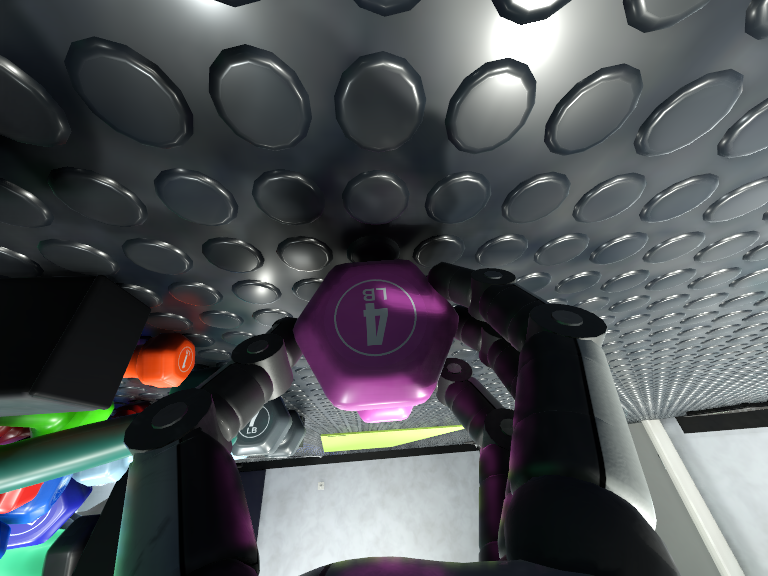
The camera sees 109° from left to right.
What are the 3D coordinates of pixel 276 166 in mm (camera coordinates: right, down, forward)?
(-39, -44, 98)

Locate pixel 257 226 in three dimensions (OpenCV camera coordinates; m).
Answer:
(-0.056, -0.027, 0.121)

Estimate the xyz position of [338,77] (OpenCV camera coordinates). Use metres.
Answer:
(-0.013, -0.059, 0.077)

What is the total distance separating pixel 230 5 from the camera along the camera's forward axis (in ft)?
0.207

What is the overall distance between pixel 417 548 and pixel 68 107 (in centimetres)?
473.7

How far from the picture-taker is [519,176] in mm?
109

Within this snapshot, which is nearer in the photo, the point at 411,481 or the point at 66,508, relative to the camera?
the point at 66,508

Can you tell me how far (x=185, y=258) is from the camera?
134 millimetres

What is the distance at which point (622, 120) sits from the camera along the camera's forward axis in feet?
0.299

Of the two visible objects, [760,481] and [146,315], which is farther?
[760,481]

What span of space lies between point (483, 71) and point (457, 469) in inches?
187.28

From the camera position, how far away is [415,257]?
0.147 meters

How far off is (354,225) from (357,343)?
55 mm

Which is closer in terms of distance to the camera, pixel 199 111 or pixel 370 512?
pixel 199 111

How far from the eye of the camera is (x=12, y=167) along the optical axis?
0.299 ft

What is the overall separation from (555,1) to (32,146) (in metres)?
0.155

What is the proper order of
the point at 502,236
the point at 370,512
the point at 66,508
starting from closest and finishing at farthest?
1. the point at 502,236
2. the point at 66,508
3. the point at 370,512

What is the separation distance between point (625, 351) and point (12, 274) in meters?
0.532

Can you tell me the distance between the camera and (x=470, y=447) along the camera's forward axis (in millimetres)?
4039

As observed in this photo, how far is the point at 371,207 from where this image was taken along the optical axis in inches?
4.51

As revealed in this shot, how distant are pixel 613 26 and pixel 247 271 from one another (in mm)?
163

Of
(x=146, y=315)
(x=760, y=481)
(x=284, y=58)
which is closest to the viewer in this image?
(x=284, y=58)

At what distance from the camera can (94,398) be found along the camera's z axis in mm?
130
